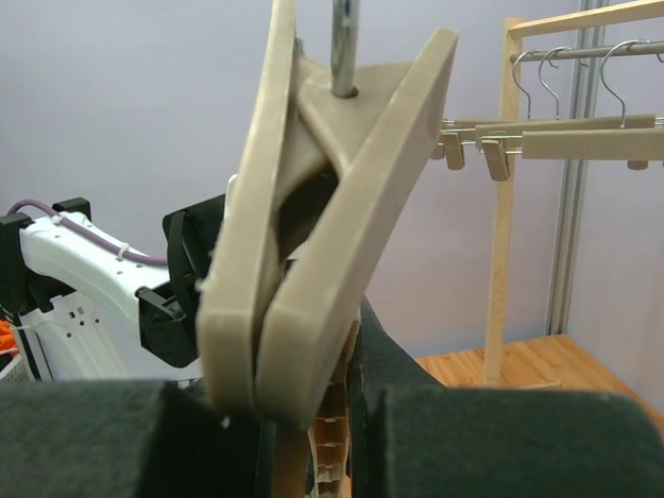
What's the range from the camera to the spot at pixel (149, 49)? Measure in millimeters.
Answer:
About 696 mm.
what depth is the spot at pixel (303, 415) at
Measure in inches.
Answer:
About 2.6 in.
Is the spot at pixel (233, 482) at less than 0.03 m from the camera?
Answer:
No.
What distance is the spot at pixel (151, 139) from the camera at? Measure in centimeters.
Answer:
About 74.1 cm.
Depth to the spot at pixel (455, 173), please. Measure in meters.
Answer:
About 0.828 m.
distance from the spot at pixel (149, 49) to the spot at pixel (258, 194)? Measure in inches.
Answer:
About 29.0 in.
